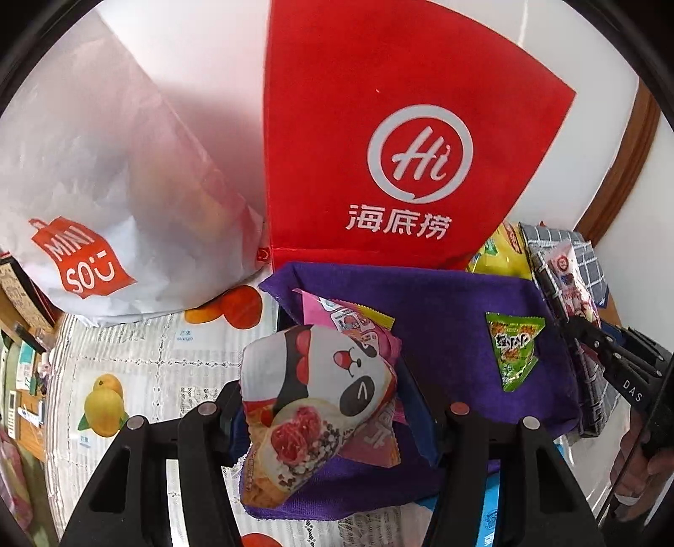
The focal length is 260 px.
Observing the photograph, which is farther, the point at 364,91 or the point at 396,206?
the point at 396,206

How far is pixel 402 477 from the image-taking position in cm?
16.0

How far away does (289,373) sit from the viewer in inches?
3.14

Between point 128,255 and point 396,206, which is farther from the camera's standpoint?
point 396,206

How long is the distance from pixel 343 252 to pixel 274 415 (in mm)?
187

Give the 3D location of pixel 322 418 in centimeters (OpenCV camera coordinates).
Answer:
(-0.3, 3.9, 7.4)

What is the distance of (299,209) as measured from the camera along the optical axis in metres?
0.20

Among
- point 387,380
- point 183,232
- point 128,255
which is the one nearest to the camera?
point 387,380

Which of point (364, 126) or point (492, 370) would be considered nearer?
point (364, 126)

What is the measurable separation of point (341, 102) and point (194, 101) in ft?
0.59

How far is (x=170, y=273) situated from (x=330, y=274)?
145mm

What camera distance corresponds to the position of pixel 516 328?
22.0 cm

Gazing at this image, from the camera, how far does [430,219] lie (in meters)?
0.21

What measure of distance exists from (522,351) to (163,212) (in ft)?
1.10

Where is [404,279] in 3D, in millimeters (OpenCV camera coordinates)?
(74, -13, 257)

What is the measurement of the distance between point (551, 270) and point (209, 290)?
421mm

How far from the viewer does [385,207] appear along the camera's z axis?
202 millimetres

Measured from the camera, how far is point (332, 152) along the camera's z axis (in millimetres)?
159

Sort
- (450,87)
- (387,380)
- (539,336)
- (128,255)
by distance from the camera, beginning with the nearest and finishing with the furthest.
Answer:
(387,380) < (450,87) < (128,255) < (539,336)

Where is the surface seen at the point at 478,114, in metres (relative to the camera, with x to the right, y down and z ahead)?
(0.103, -0.125, 0.128)

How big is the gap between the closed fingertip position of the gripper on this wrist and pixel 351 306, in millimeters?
59

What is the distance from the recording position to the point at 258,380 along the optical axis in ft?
0.26

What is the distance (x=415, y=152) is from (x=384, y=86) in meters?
0.06

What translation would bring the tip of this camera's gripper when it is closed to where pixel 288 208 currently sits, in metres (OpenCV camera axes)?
(-0.034, -0.101, 0.065)

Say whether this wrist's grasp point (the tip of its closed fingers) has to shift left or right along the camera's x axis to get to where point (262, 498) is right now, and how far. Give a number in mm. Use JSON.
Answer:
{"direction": "left", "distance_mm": 22}

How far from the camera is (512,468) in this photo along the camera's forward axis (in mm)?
49

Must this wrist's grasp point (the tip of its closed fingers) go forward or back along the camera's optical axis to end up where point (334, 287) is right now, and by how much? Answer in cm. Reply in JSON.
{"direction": "forward", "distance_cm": 12.3}
